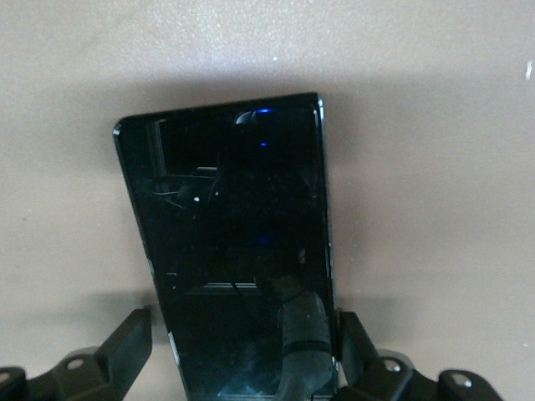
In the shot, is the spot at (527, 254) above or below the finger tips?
above
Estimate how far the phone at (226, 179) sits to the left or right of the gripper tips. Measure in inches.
left 0.2
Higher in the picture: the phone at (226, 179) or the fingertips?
the phone at (226, 179)
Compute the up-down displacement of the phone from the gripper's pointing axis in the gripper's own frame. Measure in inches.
up 2.9
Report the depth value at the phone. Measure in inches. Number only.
4.5
